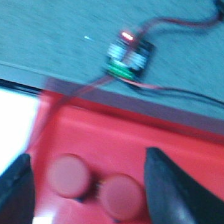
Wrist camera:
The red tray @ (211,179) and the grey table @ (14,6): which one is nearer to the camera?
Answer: grey table
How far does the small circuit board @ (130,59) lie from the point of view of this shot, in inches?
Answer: 10.7
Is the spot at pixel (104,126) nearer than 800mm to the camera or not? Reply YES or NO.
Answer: YES.
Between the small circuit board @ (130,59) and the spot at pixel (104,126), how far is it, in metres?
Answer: 0.112
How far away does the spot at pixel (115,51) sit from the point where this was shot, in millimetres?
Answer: 282
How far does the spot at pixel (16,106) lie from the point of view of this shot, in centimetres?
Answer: 36.2
